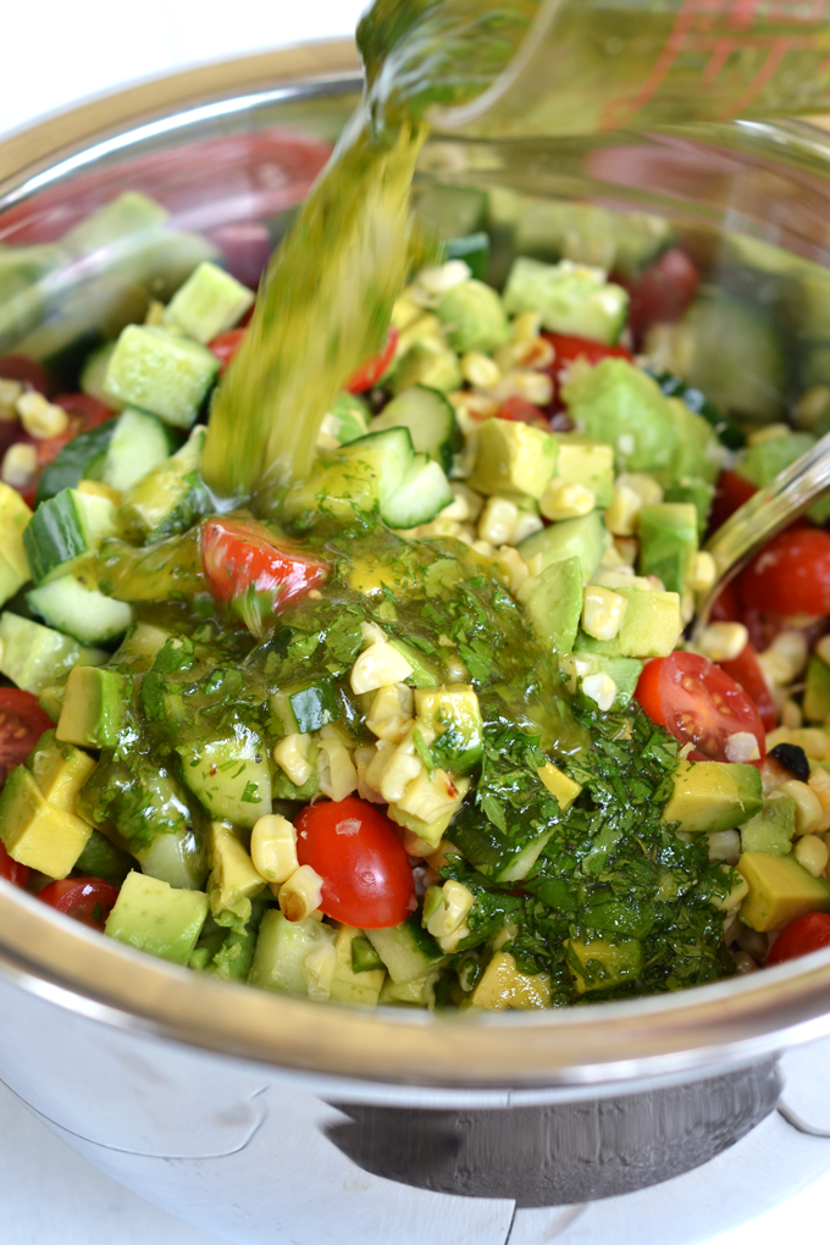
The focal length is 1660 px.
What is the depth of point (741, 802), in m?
0.291
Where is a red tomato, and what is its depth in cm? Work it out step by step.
Pixel: (358, 863)
Endpoints: (319, 804), (396, 924)
Span in pixels = √((396 − 319)² + (924 − 804)²) = 143 px
True span ≈ 2.4 cm
Depth = focal length × true span / span in pixels = 1660 × 2.4 / 143 = 27.9 cm
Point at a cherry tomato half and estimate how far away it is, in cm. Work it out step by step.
Pixel: (698, 704)
Endpoints: (643, 668), (765, 750)
Span in pixels = √((765 − 643)² + (750 − 668)²) = 147 px
True span ≈ 2.7 cm
Depth = focal length × true span / span in pixels = 1660 × 2.7 / 147 = 30.5 cm
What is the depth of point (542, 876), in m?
0.282
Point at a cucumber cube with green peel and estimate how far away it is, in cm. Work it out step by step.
Pixel: (162, 372)
Endpoints: (115, 349), (205, 394)
Span in pixels = √((205 − 115)² + (394 − 349)²) = 101 px
True span ≈ 2.1 cm
Depth = focal length × true span / span in pixels = 1660 × 2.1 / 101 = 34.5 cm
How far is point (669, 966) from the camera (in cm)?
28.3
